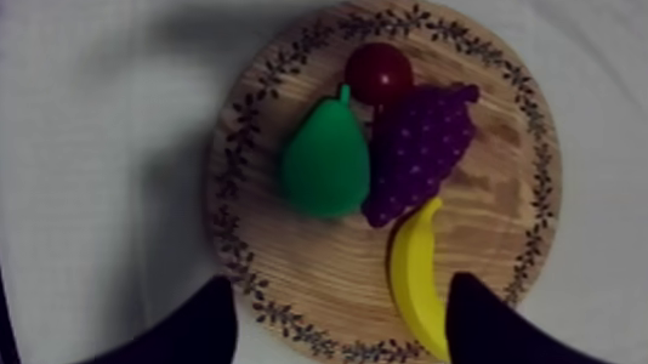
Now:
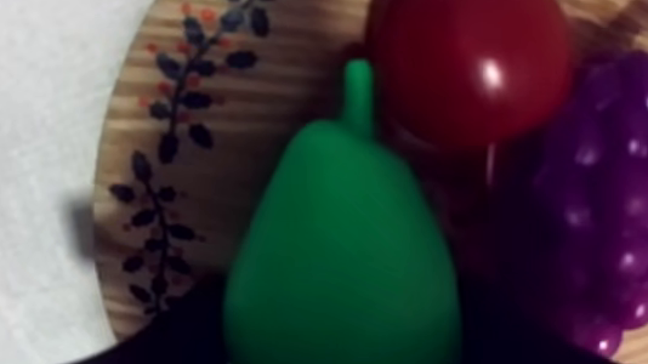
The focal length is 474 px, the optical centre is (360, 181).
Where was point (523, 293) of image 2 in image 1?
[386, 166]
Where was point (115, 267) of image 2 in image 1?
[222, 138]
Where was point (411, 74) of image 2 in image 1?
[354, 79]
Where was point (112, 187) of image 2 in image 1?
[234, 104]
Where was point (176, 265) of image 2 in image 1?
[248, 142]
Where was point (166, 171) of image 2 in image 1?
[258, 103]
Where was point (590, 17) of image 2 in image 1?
[425, 81]
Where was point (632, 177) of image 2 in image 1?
[425, 120]
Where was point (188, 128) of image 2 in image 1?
[270, 89]
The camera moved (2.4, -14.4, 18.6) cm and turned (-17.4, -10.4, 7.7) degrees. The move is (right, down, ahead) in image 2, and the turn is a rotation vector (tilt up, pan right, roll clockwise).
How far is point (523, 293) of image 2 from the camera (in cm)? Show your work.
In image 1: (386, 166)
Lens distortion: too large to triangulate
Depth by eye: about 11.9 cm
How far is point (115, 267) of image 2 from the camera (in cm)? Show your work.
In image 1: (222, 138)
Lens distortion: too large to triangulate
Depth by eye: about 12.6 cm
